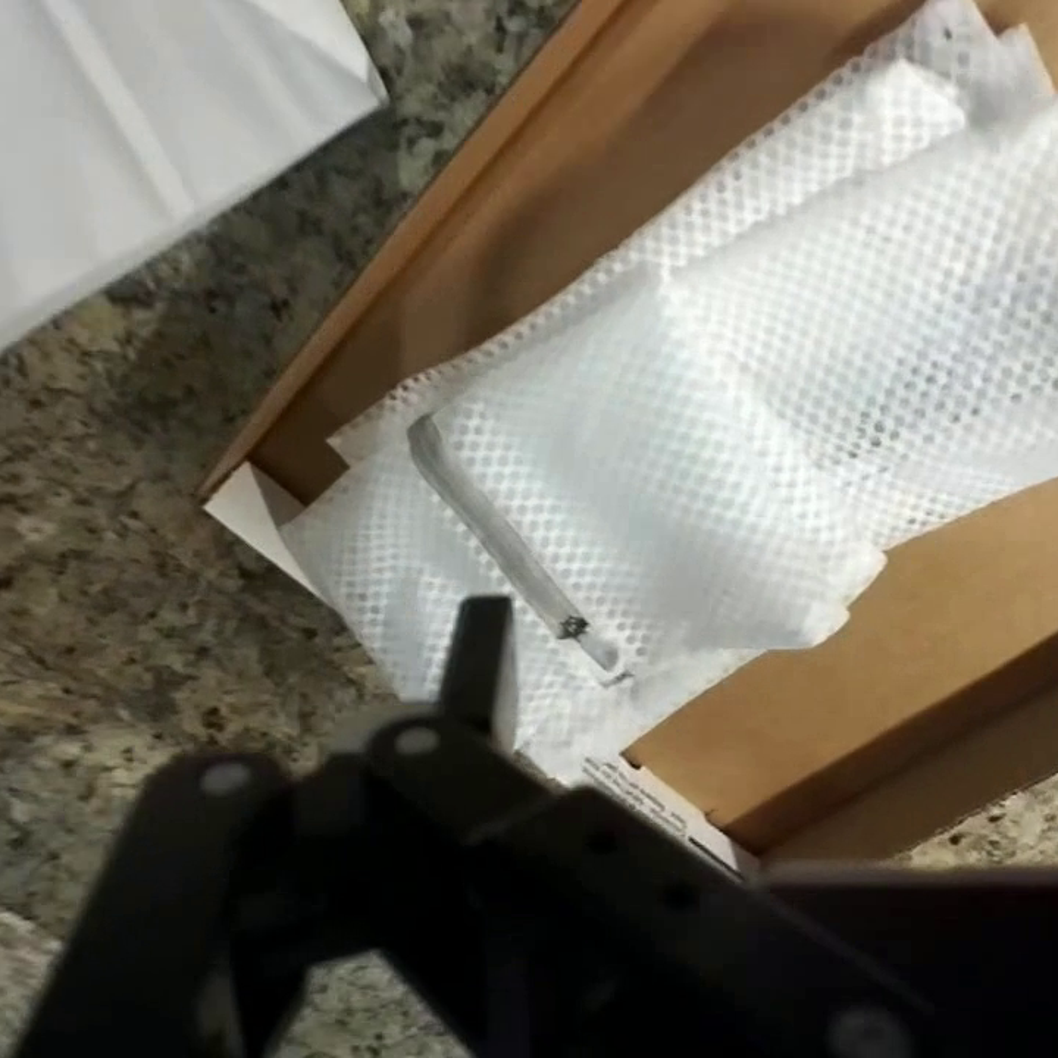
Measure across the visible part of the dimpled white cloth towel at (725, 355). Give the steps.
True size ≈ 15.8 cm
Endpoints: (636, 232), (879, 568)
Size in pixels = √((879 - 636)² + (568 - 232)²) = 415 px
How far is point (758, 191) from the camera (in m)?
0.351
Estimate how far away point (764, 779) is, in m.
0.523
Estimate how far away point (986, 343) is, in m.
0.362
